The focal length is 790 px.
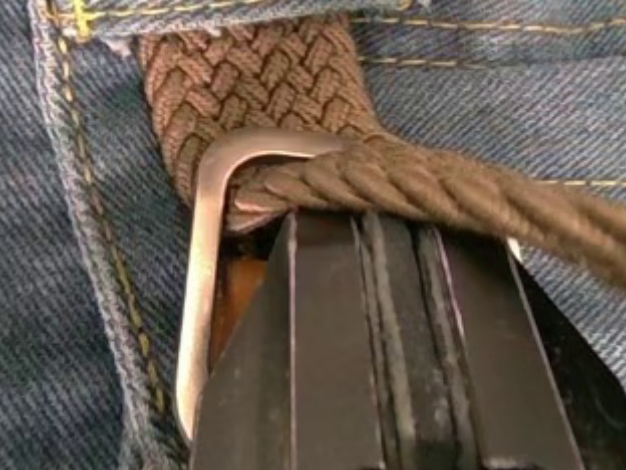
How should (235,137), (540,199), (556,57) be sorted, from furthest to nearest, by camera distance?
(556,57) → (235,137) → (540,199)

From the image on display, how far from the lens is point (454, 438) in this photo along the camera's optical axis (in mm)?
61

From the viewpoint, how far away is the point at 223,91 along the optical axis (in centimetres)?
9.5

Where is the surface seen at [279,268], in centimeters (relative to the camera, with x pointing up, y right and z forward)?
(-0.3, -0.3, 7.2)

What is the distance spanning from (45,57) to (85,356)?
1.40 inches

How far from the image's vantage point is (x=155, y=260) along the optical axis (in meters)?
0.09

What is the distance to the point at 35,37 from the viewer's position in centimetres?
9.9

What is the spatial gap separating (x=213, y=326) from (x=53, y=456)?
0.02 metres

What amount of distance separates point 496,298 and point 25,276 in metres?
0.06

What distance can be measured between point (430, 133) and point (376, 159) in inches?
1.13

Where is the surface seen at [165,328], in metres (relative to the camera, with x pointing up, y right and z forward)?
(-0.010, -0.016, 0.091)

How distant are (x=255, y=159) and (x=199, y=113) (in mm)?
10

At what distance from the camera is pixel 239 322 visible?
0.07 meters

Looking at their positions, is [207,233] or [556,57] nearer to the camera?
[207,233]

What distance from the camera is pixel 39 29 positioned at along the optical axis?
93mm

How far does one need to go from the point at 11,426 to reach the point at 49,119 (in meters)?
0.04

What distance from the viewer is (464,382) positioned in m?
0.06

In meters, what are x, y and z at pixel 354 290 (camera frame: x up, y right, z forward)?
(-0.004, 0.004, 0.068)

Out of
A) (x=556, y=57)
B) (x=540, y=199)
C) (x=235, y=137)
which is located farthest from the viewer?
(x=556, y=57)

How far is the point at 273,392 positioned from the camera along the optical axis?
0.06 m

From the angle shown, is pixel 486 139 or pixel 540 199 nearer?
pixel 540 199

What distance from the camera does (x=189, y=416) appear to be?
3.39 inches
